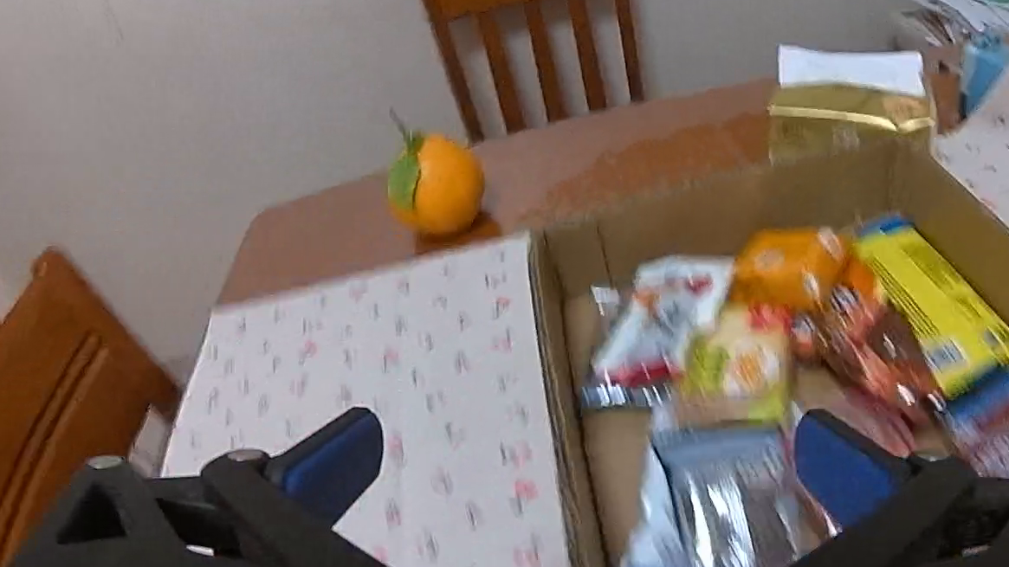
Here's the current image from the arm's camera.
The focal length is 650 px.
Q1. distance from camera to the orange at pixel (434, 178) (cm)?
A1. 48.4 centimetres.

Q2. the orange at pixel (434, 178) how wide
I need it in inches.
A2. 3.0 inches.

